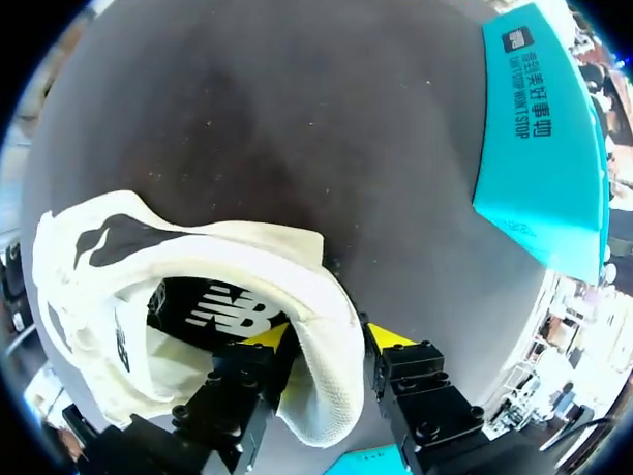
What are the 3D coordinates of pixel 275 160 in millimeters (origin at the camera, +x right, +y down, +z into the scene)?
(-29, -54, 146)

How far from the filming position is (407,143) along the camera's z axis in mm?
159

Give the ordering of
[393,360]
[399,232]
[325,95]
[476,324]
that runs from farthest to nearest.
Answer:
[476,324] > [399,232] > [325,95] > [393,360]

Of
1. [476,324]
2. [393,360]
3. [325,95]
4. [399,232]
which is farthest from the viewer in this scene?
[476,324]

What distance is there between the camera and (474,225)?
185 millimetres

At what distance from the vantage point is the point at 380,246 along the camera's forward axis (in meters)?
0.170

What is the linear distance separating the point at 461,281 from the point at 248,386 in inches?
8.84

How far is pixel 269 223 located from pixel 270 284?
3.18 inches

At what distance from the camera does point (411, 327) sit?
0.627ft

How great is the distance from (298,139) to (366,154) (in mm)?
53

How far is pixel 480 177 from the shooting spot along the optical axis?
17.2 cm

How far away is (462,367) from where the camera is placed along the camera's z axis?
0.229 meters

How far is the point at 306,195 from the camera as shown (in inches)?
6.04

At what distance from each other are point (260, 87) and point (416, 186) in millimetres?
149

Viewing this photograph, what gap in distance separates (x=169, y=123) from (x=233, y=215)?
9.6 centimetres

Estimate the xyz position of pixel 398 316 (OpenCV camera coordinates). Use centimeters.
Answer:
(7.7, 7.4, 18.5)

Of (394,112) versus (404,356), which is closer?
(404,356)

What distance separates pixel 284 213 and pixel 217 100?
0.343 ft

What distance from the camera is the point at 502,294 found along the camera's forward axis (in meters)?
0.217

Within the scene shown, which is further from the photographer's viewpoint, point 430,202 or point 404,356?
point 430,202

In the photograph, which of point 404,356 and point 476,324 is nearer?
point 404,356

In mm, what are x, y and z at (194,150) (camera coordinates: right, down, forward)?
(-90, -64, 133)

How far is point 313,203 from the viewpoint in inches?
6.12
